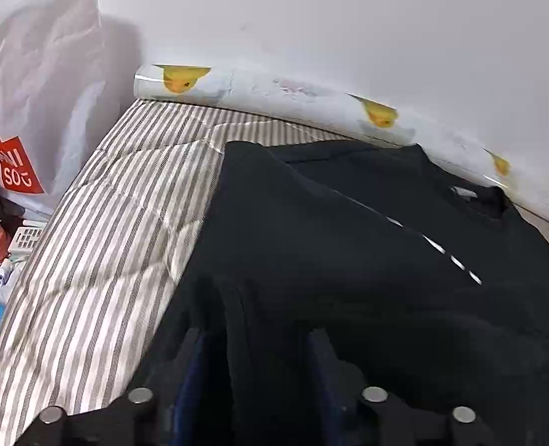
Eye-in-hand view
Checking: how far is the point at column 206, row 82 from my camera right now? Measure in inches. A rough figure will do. 13 inches
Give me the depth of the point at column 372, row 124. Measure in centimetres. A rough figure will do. 36 centimetres
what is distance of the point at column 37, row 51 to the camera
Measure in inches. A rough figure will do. 9 inches
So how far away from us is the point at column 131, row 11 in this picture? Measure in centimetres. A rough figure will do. 30 centimetres
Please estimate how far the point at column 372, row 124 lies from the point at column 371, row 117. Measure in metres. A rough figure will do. 0.01 metres
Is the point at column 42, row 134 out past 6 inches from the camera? yes
